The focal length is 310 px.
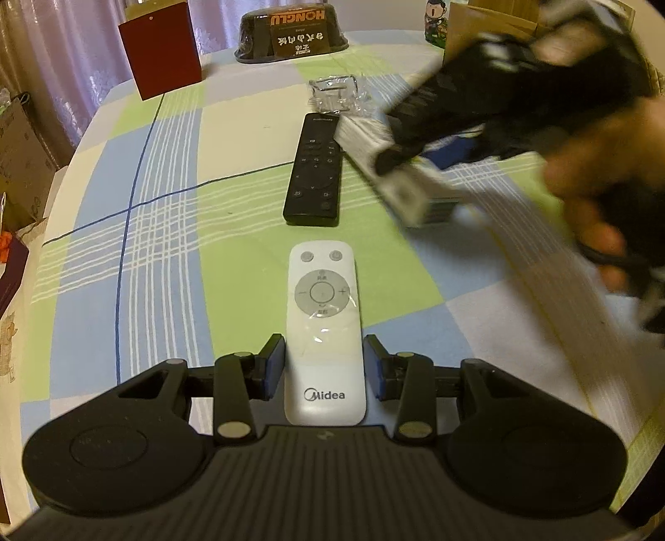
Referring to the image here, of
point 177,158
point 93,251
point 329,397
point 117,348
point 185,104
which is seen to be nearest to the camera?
point 329,397

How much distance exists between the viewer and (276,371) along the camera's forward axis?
123mm

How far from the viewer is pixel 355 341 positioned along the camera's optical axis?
0.154 meters

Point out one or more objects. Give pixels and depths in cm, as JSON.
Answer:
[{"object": "checked-cloth counter", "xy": [166, 217], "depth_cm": 23.8}]

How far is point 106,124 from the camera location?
1.166 ft

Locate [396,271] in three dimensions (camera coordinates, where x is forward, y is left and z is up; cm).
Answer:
(20.2, -4.7, -0.3)

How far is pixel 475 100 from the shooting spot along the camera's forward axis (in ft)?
0.311

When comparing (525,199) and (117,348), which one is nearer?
(117,348)

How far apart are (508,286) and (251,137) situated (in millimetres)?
275

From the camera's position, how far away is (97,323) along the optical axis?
181 millimetres

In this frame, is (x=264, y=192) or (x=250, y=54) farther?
(x=250, y=54)

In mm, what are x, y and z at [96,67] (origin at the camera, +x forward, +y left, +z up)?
(874, 1021, 883)

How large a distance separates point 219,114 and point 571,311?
0.414m

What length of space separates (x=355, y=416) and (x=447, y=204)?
136mm

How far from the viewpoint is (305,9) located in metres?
0.386

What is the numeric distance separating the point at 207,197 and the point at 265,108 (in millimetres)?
158

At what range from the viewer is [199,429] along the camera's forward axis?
14.4 cm

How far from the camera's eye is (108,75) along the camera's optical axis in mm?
939
